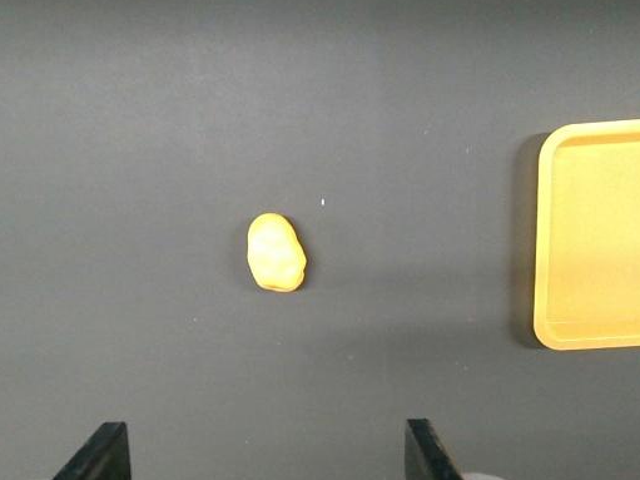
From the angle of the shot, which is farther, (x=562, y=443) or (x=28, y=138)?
(x=562, y=443)

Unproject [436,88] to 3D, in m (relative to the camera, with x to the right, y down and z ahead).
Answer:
(0.132, -0.171, 0.567)

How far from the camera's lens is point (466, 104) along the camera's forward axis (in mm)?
571

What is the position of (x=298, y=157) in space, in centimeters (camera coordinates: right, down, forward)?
(-2.6, -9.7, 58.0)

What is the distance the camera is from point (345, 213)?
592 mm

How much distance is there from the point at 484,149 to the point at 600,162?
135 millimetres

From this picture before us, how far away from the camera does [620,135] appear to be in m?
0.558

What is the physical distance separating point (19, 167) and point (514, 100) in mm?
591

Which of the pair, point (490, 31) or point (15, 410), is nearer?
point (490, 31)

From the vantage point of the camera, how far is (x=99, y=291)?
23.83 inches

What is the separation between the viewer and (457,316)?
61.5cm

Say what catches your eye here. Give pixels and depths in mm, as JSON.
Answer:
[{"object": "potato", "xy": [276, 253], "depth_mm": 558}]

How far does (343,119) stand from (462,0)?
0.179m

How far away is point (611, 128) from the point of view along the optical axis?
1.791ft

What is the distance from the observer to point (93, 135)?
573mm

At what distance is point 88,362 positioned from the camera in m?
0.622

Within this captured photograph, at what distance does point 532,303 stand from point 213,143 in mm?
438

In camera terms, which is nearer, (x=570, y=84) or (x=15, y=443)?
(x=570, y=84)
